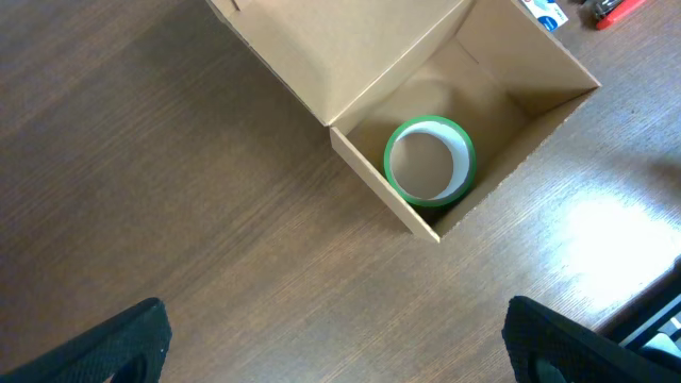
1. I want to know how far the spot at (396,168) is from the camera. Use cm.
roughly 38.8 centimetres
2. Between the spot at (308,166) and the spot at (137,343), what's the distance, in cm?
roughly 31.6 centimetres
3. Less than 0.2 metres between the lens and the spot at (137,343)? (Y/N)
Y
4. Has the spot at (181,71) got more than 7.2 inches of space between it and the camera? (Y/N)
Y
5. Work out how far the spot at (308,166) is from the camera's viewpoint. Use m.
roughly 0.389 metres
